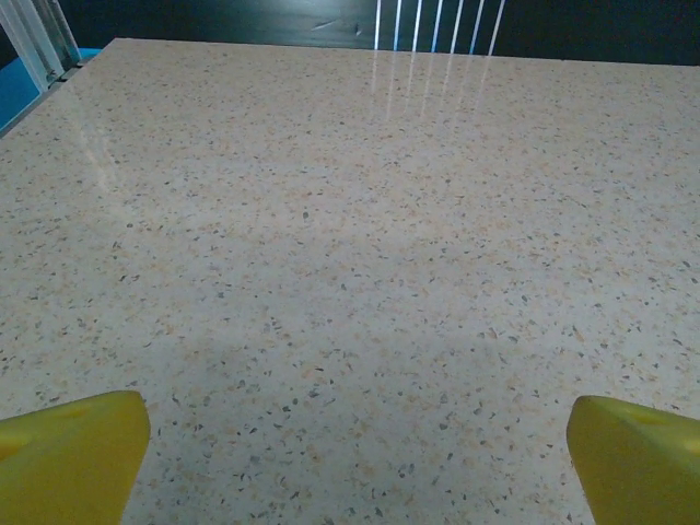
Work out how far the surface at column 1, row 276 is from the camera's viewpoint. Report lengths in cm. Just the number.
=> 21.2
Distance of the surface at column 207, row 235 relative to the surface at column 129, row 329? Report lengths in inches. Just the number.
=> 2.6
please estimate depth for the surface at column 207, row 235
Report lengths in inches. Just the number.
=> 9.3
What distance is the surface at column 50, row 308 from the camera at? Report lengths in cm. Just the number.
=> 20.0
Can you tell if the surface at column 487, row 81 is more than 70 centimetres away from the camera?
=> no
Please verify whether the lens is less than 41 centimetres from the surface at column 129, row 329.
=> yes
